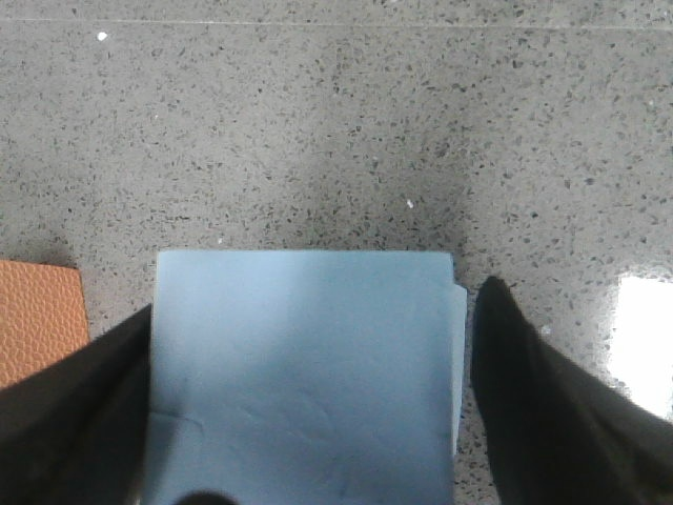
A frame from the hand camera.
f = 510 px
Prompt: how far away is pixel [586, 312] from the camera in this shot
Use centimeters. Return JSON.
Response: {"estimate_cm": 18.9}

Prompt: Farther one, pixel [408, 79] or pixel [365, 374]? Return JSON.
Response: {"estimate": "pixel [408, 79]"}

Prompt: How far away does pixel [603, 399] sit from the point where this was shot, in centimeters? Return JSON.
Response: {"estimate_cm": 7.8}

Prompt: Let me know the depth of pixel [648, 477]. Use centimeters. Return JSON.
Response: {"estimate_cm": 6.3}

